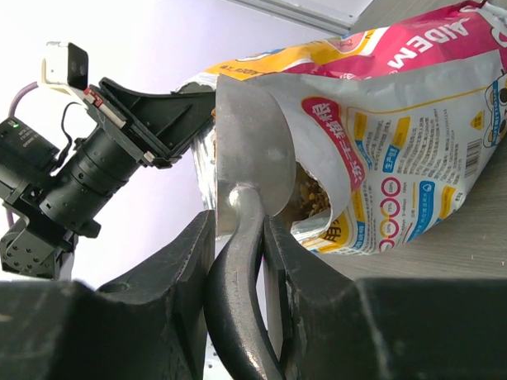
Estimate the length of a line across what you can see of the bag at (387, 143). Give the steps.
Physical size ≈ 20.7 cm
Endpoints: (360, 33), (411, 240)
Size in the image = √((411 − 360)² + (240 − 33)²) = 213 px
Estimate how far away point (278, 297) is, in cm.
8.7
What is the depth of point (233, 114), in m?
0.167
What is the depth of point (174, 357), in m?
0.069
